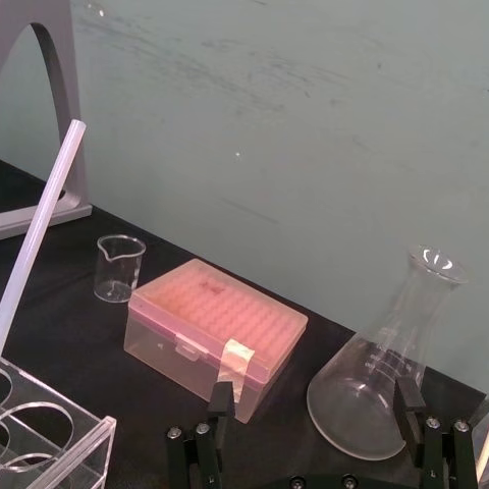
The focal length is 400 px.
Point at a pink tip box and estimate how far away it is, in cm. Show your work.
Location: (196, 308)
Opposite edges: (178, 382), (236, 280)
Size in the image = √((236 - 178)² + (382 - 280)²) = 117 px
True size ≈ 9.3 cm
Distance = focal length × true size / size in the image = 400 × 9.3 / 117 = 31.8 cm
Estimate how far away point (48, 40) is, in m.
0.336
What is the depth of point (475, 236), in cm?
60.7
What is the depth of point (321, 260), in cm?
70.2
